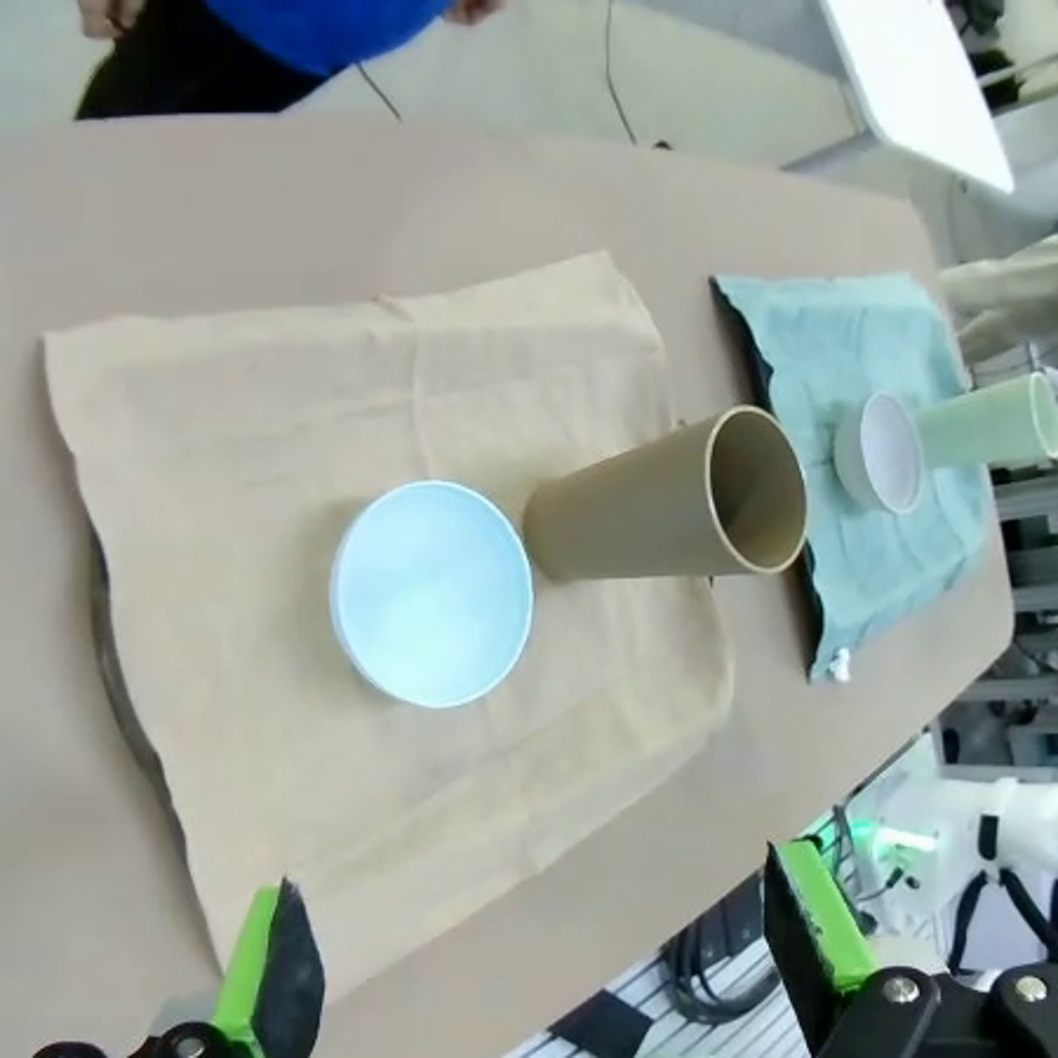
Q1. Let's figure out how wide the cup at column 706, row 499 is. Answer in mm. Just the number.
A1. 72

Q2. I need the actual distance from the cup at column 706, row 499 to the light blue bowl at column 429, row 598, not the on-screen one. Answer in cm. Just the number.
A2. 15

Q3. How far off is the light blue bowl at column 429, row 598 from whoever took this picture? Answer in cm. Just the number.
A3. 43

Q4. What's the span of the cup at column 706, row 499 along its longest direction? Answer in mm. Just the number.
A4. 163

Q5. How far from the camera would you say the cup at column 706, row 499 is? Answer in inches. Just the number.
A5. 16

